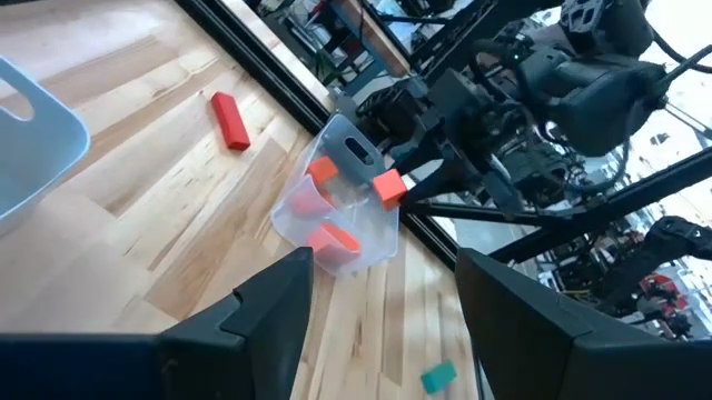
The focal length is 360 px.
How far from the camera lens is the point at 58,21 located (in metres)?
0.336

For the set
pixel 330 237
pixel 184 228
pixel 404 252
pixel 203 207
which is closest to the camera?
pixel 184 228

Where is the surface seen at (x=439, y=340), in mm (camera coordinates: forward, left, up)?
(556, -126, -212)

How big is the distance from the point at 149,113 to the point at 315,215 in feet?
0.643

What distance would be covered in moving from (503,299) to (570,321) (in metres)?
0.017

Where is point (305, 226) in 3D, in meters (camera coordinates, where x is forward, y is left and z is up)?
(0.394, 0.058, -0.025)

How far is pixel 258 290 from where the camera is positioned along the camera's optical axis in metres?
0.075

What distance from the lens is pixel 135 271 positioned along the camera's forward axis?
274mm

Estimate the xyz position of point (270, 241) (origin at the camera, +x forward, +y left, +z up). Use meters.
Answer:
(0.398, 0.096, -0.042)

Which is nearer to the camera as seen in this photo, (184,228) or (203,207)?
(184,228)

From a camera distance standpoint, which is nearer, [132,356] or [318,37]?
[132,356]

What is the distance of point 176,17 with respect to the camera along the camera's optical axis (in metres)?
0.475

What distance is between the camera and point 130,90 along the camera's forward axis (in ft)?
1.178

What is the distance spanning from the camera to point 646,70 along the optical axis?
12.39 inches

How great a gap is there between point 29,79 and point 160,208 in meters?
0.137

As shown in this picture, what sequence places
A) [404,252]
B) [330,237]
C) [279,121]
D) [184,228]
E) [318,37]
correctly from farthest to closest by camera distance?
[318,37], [404,252], [279,121], [330,237], [184,228]

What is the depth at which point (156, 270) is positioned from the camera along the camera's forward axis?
286 millimetres

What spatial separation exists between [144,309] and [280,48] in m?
0.537

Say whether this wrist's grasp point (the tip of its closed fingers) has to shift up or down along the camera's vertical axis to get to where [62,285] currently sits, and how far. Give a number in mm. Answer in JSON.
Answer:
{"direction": "down", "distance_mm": 35}

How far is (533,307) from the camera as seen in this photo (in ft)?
0.231

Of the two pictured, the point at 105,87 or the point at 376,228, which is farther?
the point at 376,228

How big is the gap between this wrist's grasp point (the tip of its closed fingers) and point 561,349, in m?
0.054

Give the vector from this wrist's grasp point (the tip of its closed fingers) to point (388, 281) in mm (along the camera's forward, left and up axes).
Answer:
(424, -35, -97)

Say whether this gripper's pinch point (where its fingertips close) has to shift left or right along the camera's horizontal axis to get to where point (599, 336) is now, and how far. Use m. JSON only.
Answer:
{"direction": "right", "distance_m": 0.030}

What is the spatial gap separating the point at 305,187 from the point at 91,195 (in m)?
0.181

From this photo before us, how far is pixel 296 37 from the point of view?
7.787 feet

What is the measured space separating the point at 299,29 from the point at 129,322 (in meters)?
2.612
